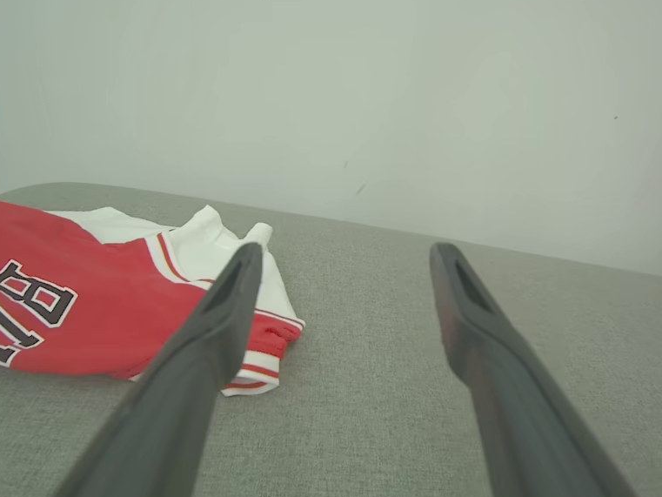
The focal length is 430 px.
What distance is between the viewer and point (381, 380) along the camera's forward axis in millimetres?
285

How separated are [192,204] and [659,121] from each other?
69.1 centimetres

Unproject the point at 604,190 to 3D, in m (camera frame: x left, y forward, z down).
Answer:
(-0.443, 0.660, -0.095)

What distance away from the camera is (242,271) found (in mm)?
94

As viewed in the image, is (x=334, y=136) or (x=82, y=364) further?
(x=334, y=136)

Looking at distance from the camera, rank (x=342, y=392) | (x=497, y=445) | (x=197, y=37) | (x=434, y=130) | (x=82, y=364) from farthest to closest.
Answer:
(x=434, y=130)
(x=197, y=37)
(x=342, y=392)
(x=82, y=364)
(x=497, y=445)

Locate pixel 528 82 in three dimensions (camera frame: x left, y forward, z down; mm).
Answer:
(-280, 579, -236)

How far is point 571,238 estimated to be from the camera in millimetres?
694

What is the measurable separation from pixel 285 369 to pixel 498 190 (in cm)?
50.0

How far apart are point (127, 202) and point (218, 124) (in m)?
0.190

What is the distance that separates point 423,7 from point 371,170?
8.76 inches

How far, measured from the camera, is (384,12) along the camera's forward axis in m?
0.529

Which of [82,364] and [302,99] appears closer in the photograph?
[82,364]

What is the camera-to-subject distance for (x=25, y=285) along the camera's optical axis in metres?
0.260

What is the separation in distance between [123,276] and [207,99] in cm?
34.8

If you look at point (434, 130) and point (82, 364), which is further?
point (434, 130)

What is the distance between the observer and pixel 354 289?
0.370 metres

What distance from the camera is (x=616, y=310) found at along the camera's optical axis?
0.436m

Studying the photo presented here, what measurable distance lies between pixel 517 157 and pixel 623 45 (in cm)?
20.7

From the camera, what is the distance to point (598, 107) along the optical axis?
601 millimetres

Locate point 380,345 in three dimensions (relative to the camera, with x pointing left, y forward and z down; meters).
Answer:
(-0.037, 0.313, 0.071)

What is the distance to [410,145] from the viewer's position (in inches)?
23.90

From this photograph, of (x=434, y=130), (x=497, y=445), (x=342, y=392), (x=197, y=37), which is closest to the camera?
(x=497, y=445)
